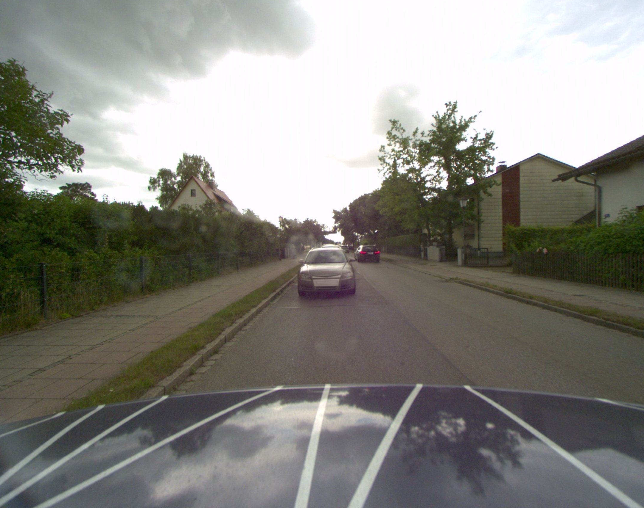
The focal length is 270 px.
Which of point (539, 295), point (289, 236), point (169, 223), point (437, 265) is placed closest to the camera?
point (539, 295)

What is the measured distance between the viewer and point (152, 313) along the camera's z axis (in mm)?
6382

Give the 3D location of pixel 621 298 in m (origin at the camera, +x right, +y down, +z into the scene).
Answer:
(7.68, 1.14, 6.78)

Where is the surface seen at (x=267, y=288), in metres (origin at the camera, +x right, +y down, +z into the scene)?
(-1.92, 1.23, 9.65)

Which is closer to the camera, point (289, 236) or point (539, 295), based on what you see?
point (539, 295)

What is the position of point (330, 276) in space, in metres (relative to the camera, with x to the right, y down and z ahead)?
(0.25, 0.63, 7.52)

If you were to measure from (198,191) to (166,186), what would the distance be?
17089 mm

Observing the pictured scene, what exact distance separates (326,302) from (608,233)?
336 inches

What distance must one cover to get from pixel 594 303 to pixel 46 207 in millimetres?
13607

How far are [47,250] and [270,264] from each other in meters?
14.6

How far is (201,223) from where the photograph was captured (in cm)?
1294

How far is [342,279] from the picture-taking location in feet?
24.6

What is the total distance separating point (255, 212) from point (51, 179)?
52.3 feet

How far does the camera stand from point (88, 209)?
301 inches

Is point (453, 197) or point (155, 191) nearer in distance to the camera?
point (453, 197)

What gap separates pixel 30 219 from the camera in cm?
637

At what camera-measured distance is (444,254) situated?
66.9 ft

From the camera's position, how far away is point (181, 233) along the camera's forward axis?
34.6 feet

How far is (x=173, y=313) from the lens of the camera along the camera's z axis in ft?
21.1

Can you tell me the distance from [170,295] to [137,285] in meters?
1.25

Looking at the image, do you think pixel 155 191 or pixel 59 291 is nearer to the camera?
pixel 59 291

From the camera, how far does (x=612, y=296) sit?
278 inches

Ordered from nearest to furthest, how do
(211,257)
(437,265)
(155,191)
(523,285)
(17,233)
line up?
(17,233) → (523,285) → (211,257) → (437,265) → (155,191)
